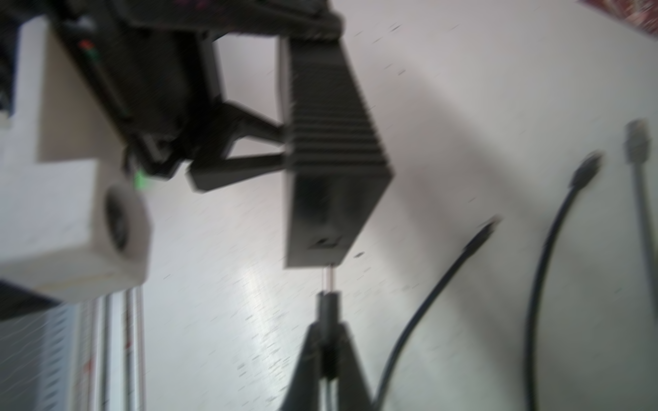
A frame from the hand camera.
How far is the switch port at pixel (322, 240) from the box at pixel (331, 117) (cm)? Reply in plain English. I get 4.3 cm.
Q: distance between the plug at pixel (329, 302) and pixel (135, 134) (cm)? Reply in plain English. ~12.4 cm
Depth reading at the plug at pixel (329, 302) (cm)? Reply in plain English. The plug at pixel (329, 302) sits about 8.1 cm away.
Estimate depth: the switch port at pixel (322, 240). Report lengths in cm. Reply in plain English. Approximately 9.0 cm.
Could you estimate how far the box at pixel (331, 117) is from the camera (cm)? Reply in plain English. Around 7.1 cm.
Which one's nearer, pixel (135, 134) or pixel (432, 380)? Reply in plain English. It's pixel (135, 134).
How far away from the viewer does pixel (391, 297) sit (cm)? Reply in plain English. I'd estimate 23.2 cm.
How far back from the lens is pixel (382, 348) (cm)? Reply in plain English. Its depth is about 21.7 cm.
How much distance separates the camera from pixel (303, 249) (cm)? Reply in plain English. About 9.4 cm from the camera.
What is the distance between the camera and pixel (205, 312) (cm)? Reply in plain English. Around 26.7 cm.
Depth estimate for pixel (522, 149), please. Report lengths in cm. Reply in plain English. 26.3 cm.
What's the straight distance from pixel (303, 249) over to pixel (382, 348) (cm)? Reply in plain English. Somewhere around 17.7 cm.
